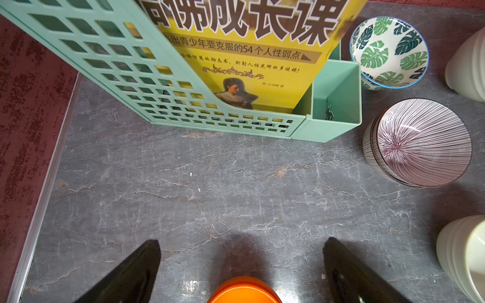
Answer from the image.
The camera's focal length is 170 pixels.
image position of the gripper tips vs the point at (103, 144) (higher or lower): Lower
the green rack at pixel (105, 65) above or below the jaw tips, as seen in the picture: Above
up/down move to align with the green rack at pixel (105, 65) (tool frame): Up 83 mm
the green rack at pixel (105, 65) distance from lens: 165 mm
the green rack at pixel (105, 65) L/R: Left
